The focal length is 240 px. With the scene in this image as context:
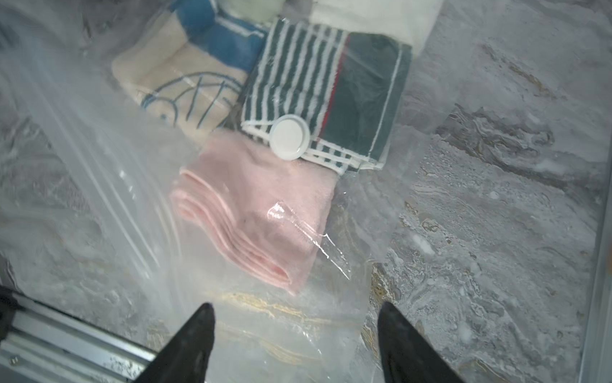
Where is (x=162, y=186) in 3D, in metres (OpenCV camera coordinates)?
(-0.216, -0.008, 0.359)

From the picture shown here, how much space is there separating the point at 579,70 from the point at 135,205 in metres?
0.680

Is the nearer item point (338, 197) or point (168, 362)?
point (168, 362)

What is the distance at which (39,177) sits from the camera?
37.1 centimetres

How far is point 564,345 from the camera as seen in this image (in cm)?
33.1

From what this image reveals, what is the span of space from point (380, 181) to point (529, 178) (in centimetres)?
20.5

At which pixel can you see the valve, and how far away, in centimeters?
[289, 137], 32.6 centimeters

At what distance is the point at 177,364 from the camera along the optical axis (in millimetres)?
67

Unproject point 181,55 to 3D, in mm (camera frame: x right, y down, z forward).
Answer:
(-195, -199, 366)

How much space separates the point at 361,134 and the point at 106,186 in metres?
0.393

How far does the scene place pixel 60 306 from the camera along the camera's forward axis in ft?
1.165

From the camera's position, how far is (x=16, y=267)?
360mm

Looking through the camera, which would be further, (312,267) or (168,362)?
(312,267)

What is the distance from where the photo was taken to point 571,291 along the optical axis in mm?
336

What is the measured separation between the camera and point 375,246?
1.134ft

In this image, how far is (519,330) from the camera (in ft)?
1.094

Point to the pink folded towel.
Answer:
(254,207)

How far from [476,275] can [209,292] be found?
36.9 centimetres
